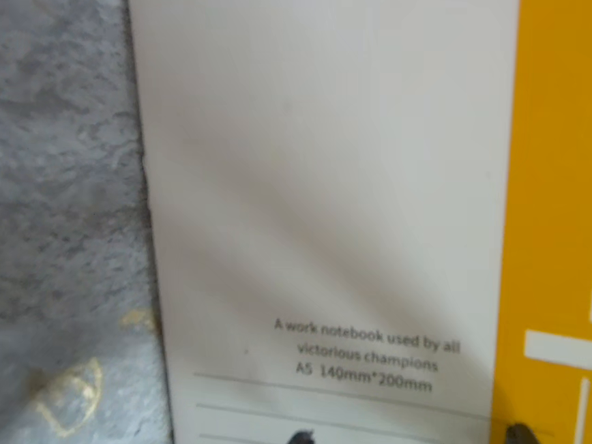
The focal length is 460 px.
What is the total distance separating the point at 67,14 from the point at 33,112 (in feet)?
0.059

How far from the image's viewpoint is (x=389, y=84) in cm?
7.8

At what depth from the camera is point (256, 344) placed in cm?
10.8

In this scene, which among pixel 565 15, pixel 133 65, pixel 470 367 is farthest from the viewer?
pixel 133 65

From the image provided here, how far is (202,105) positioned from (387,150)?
0.039 meters

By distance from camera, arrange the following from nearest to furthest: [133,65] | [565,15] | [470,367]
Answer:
[565,15] → [470,367] → [133,65]

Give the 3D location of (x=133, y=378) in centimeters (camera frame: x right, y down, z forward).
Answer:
(-3.4, 3.3, 12.0)

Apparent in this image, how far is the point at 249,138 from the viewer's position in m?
0.094

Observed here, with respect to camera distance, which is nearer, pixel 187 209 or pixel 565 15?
pixel 565 15

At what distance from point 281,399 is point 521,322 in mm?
56

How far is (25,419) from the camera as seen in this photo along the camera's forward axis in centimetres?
10.5

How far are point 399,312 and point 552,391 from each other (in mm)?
31

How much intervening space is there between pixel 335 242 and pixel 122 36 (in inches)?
2.31

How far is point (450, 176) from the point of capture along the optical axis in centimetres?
7.8

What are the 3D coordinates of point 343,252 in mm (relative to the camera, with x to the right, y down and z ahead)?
(10, 6, 92)

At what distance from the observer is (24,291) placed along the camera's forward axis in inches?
3.95

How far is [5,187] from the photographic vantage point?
0.095m

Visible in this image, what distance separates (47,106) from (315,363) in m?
0.069

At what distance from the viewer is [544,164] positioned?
0.069 m

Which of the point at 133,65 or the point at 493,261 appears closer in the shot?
the point at 493,261

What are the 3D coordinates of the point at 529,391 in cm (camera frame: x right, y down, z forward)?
(4.4, 3.0, 8.0)

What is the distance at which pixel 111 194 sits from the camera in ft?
0.354

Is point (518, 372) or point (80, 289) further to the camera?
point (80, 289)
